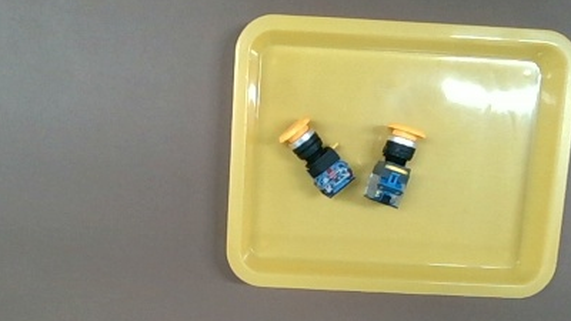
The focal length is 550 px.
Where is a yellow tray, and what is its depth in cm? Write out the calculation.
Pixel: (473, 228)
Edges: (232, 148), (567, 166)
Size in the image = √((567 − 232)² + (166 − 148)²) = 335 px
Actual size ≈ 32.9 cm
Distance = focal length × actual size ÷ size in the image = 550 × 32.9 ÷ 335 = 54.0 cm
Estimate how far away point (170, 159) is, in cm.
56.7
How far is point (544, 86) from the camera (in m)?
0.553
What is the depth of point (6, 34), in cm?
55.0
